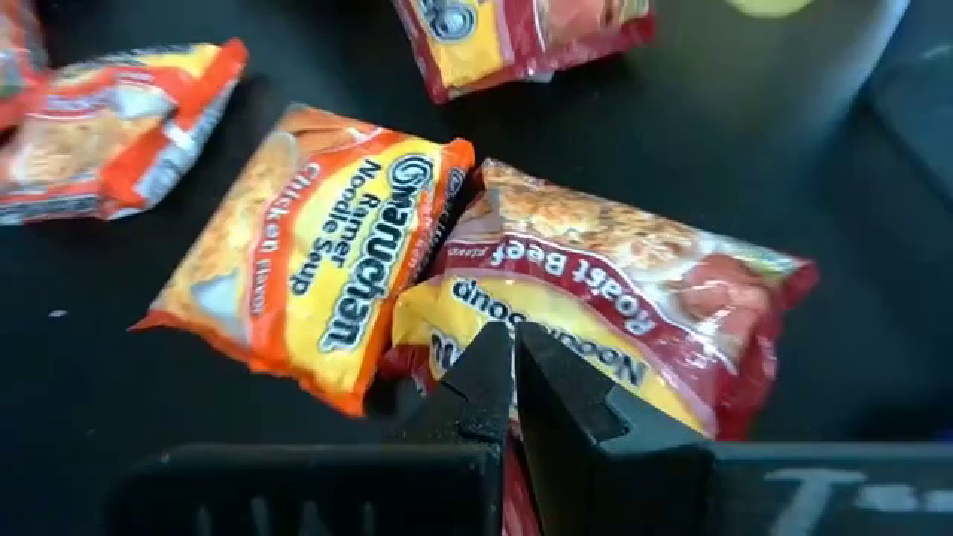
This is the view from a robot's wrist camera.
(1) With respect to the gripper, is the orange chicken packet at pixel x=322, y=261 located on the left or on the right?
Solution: Left, no doubt.
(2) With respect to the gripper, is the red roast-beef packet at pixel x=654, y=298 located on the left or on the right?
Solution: Right, no doubt.
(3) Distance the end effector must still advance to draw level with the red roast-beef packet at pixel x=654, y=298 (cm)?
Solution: Roughly 4.9 centimeters.
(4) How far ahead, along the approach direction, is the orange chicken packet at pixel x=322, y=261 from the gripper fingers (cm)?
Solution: 8.5 centimeters more.
